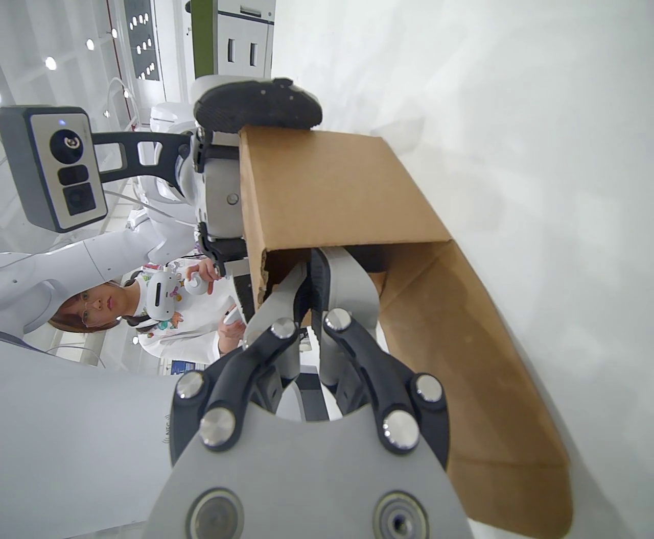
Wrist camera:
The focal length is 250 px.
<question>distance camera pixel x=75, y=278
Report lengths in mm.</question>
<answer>419 mm</answer>
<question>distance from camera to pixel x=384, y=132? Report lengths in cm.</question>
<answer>14.2 cm</answer>
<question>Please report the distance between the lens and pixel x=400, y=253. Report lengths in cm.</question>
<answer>13.4 cm</answer>
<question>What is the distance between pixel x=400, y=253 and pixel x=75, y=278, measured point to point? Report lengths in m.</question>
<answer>0.574 m</answer>
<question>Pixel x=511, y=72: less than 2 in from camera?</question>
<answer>no</answer>
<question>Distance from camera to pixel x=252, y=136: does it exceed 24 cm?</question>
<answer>no</answer>
